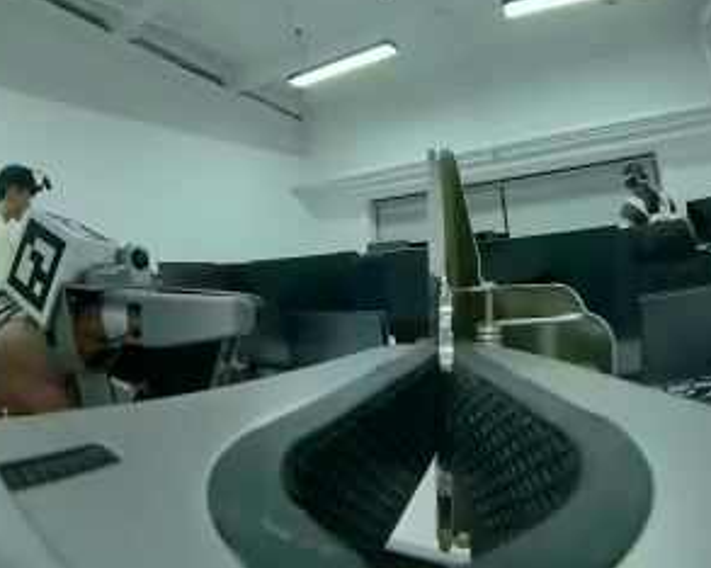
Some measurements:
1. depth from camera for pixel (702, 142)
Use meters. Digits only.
2.403
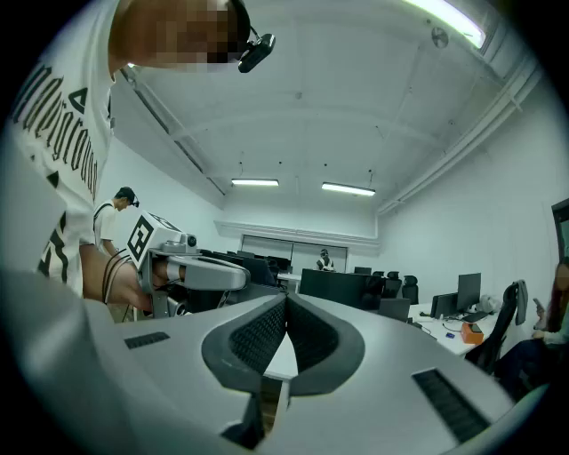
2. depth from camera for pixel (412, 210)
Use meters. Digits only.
2.489
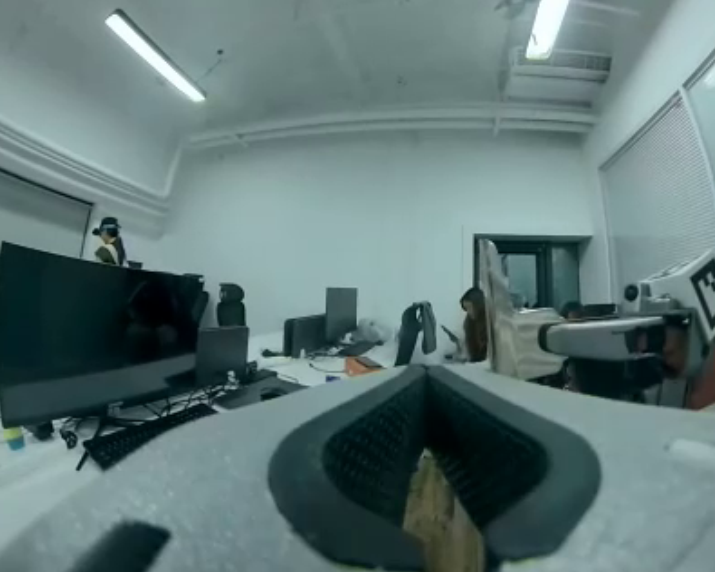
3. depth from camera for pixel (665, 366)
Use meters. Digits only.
0.142
